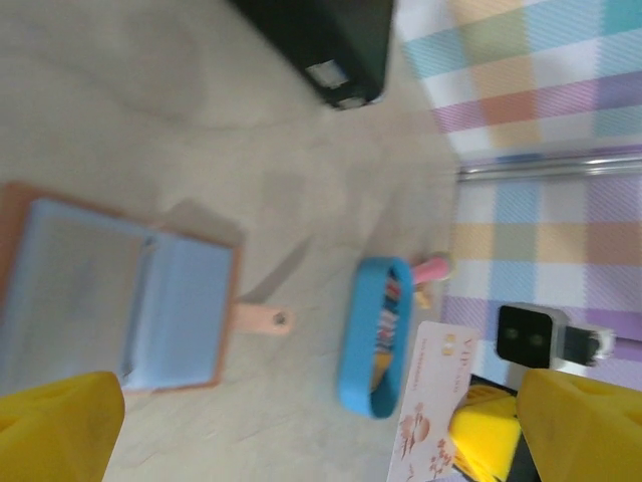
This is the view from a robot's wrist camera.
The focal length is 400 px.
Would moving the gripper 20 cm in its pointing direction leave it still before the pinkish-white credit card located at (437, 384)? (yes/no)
no

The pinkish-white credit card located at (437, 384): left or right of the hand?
right

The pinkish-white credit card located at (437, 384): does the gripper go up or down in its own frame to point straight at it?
down

